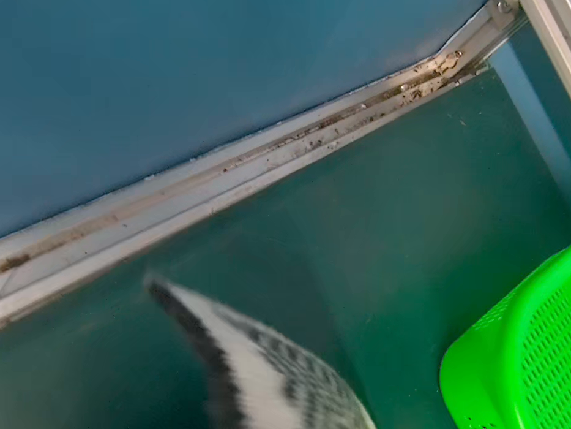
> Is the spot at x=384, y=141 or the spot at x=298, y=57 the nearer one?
The spot at x=298, y=57.
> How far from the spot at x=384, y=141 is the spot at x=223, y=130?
5.5 inches.
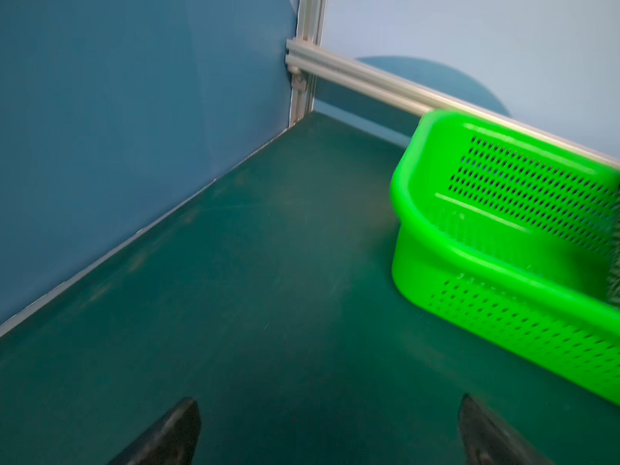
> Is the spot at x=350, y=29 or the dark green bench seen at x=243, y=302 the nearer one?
The dark green bench seen at x=243, y=302.
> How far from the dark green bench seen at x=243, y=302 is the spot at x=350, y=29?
16.4 inches.
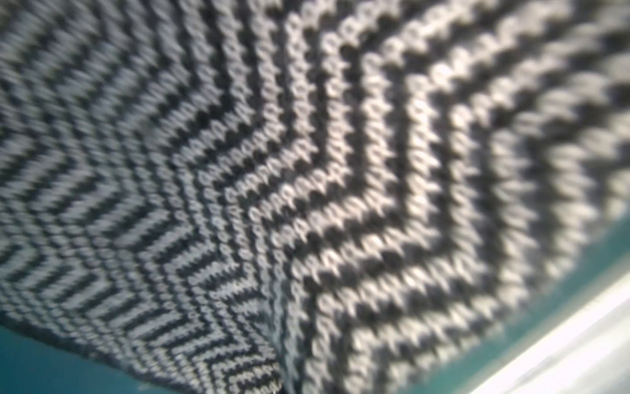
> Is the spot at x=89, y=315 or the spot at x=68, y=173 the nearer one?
The spot at x=68, y=173.
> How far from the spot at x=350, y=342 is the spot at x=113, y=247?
3.9 inches.
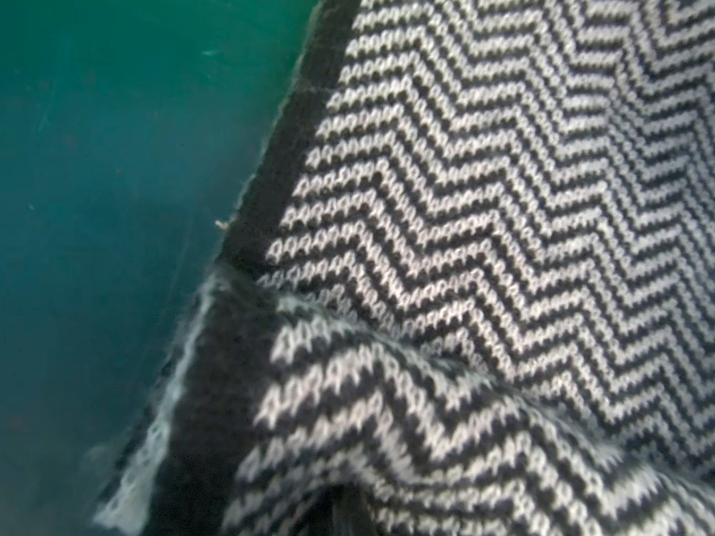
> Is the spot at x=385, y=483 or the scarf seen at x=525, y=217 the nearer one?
The spot at x=385, y=483.
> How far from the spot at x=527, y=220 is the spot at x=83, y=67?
6.0 inches.
